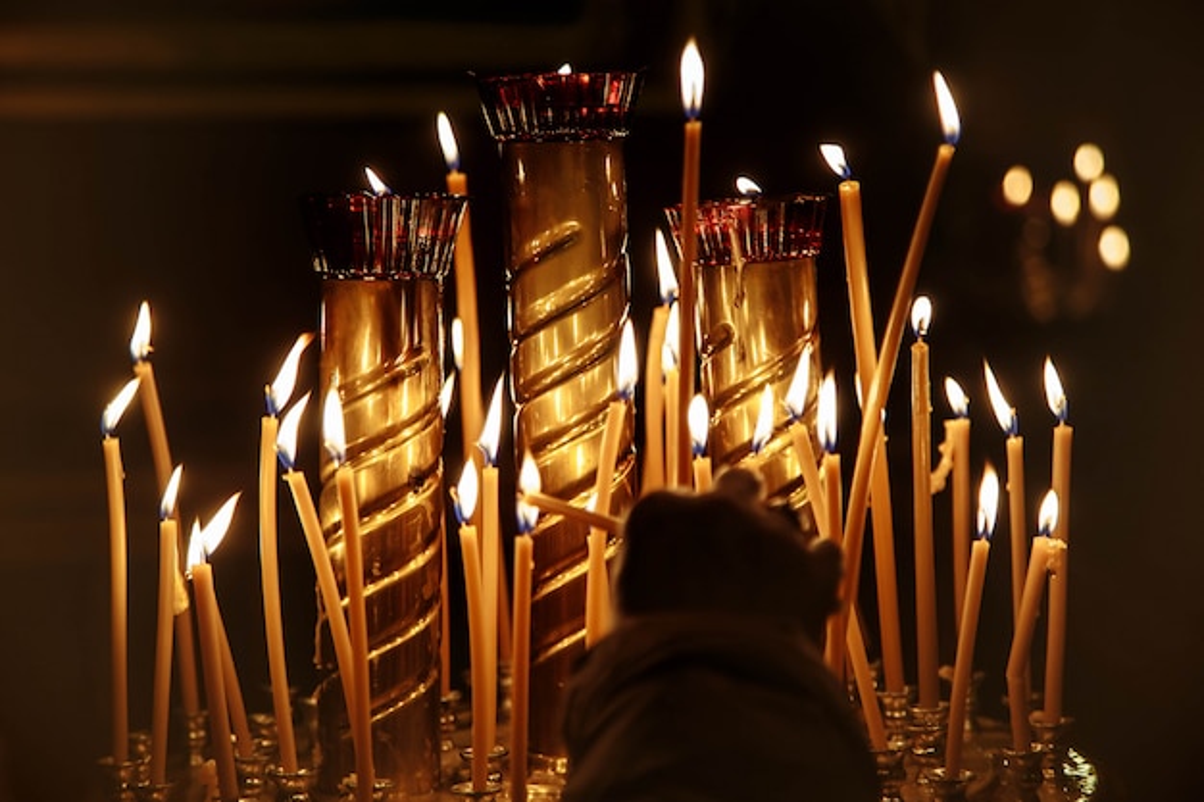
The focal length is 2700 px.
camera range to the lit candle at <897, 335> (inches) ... 42
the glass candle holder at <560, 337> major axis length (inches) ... 12
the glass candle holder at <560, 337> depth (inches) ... 46
